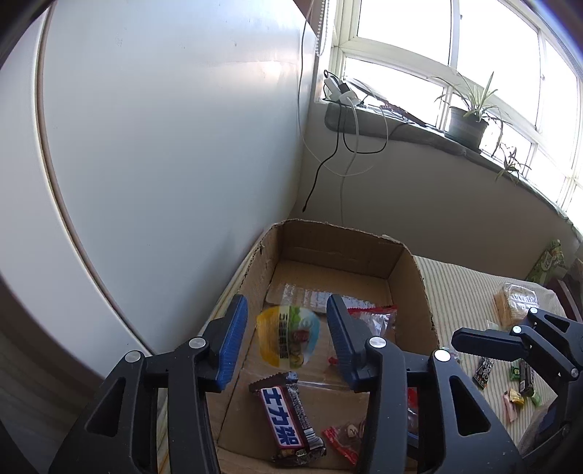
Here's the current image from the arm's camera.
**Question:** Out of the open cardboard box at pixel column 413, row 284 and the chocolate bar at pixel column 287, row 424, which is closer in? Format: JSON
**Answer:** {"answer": "chocolate bar"}

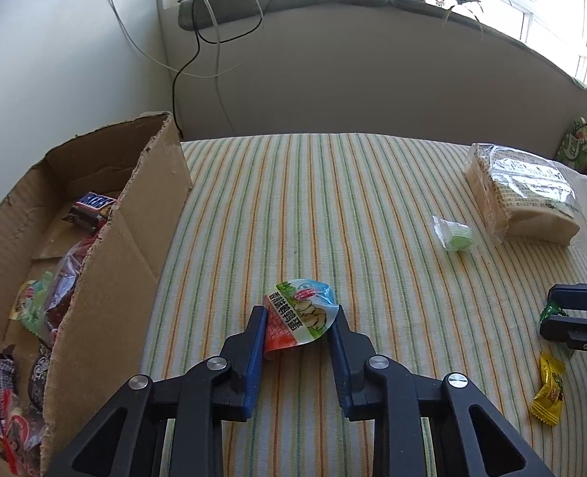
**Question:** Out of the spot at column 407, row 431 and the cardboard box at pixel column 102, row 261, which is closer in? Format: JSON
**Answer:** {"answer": "spot at column 407, row 431"}

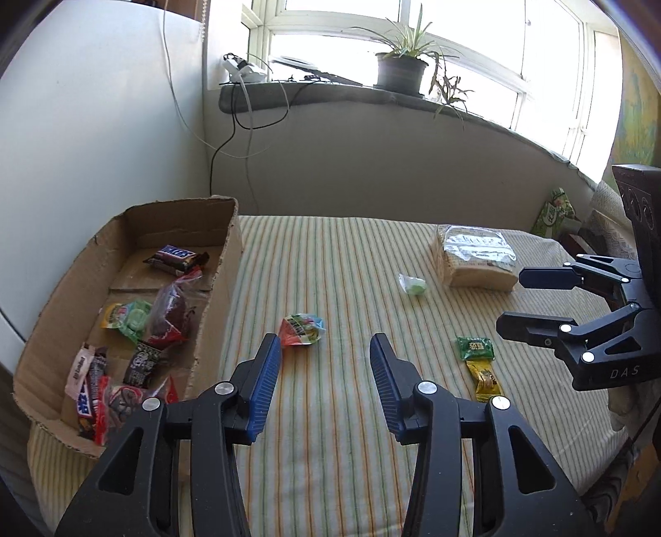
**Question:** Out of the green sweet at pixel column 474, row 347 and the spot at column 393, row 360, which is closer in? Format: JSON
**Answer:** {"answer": "spot at column 393, row 360"}

